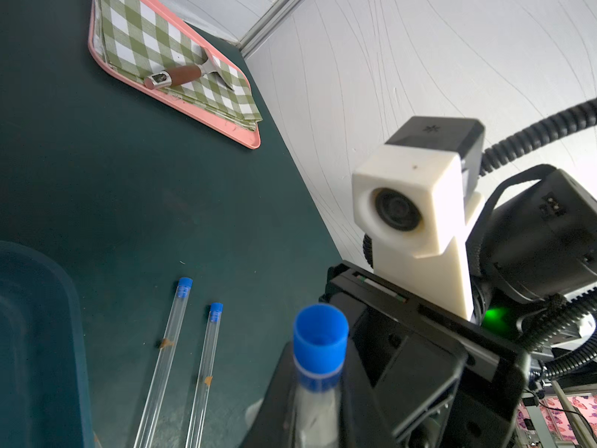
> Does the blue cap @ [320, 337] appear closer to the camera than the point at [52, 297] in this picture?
yes
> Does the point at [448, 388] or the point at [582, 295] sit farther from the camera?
The point at [582, 295], by depth.
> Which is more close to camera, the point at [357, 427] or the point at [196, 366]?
The nearer one is the point at [357, 427].
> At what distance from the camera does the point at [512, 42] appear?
46.8cm.
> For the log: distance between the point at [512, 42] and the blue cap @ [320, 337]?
Just about 69.5cm.
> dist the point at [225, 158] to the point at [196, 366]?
That's roughly 31.9cm.
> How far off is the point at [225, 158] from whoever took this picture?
47.5cm, roughly.
